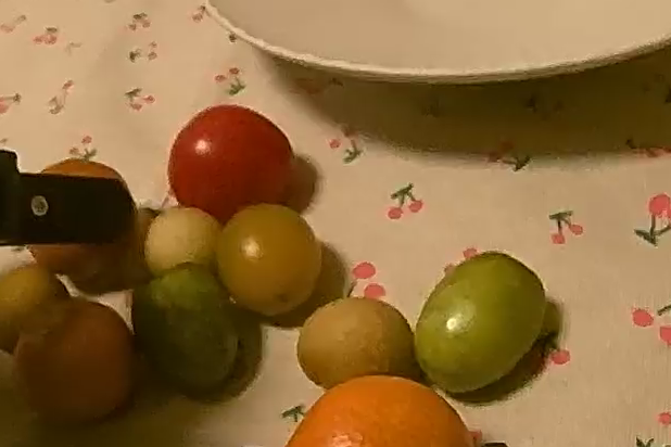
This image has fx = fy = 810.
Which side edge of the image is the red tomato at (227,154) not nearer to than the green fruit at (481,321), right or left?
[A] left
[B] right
B
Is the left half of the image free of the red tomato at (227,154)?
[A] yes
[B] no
B
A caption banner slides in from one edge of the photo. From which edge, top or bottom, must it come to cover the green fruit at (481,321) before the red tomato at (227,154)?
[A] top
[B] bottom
B
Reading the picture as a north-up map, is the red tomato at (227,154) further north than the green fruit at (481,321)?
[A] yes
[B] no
A
